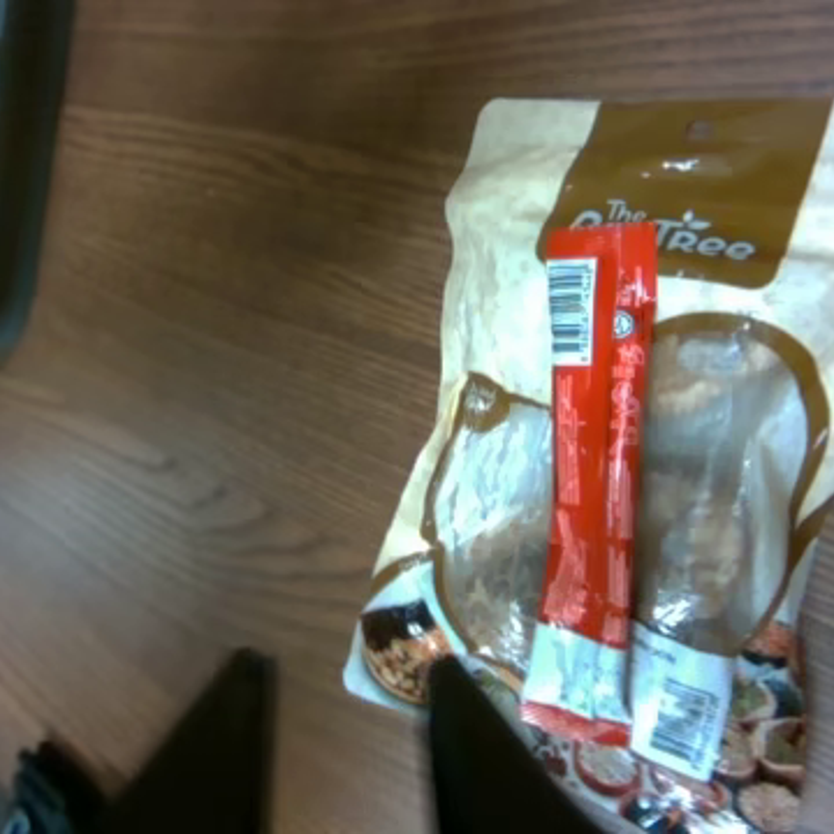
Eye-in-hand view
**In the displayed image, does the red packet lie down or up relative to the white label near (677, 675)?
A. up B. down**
A.

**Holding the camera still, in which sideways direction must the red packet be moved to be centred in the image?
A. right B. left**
B.

